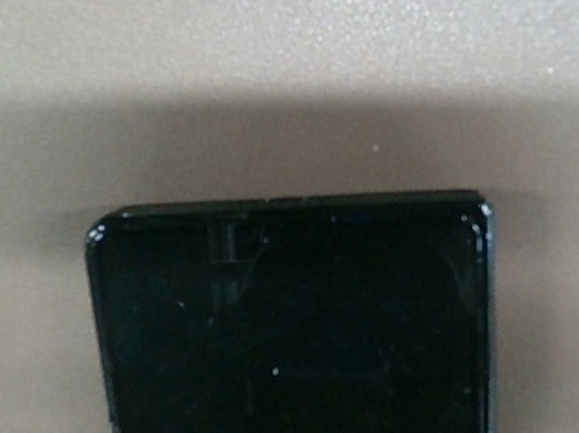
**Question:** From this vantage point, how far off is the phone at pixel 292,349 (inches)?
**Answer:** 5.0 in from the camera.

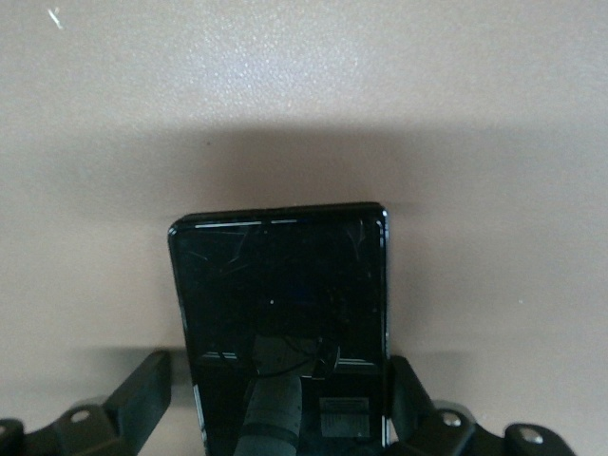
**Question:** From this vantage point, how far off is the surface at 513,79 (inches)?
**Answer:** 4.4 in from the camera.

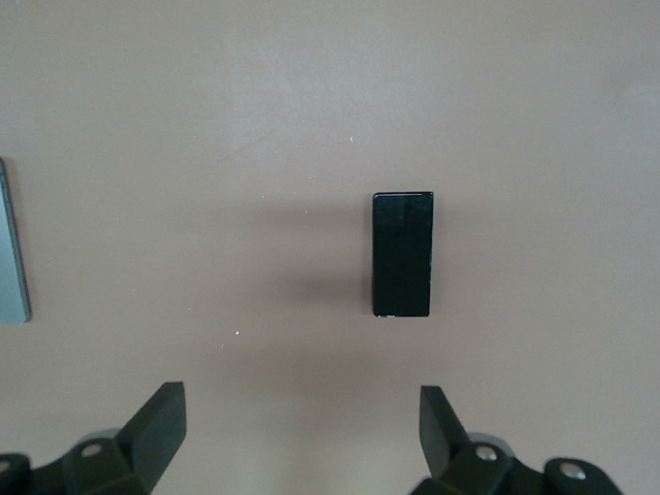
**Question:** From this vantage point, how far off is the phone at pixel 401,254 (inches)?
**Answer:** 19.1 in from the camera.

